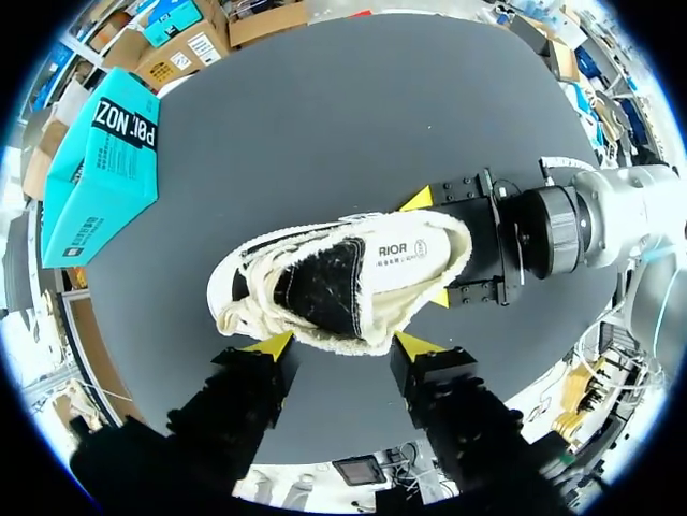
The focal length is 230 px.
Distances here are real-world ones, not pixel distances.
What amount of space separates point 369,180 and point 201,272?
0.231 m

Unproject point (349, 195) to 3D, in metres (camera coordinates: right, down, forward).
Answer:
(0.004, -0.061, 0.236)

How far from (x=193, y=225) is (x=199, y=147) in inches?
4.33

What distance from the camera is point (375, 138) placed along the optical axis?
0.235 metres

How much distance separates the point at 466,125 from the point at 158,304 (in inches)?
19.66

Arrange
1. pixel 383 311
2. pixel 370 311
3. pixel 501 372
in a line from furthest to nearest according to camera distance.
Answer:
pixel 501 372, pixel 383 311, pixel 370 311

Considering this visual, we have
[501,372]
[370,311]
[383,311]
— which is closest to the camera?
[370,311]

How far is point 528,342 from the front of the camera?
23.2 centimetres

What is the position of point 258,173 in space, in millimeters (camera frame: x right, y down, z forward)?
(-102, -92, 239)

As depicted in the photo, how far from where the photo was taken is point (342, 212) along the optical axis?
0.237 m

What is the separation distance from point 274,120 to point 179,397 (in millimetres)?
454

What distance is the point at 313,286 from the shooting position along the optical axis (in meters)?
0.144

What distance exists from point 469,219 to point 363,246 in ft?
0.556

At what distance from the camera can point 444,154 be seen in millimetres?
233

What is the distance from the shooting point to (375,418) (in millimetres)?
241

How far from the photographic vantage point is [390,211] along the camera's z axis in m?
0.235

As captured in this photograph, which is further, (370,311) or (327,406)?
(327,406)

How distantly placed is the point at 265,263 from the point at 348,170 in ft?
0.463

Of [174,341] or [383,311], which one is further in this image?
[174,341]

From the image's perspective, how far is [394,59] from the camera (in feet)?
0.766

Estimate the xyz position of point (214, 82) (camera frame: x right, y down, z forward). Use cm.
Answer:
(-21.1, -27.4, 24.1)

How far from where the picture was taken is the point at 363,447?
242 millimetres

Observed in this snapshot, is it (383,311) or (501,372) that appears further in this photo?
(501,372)
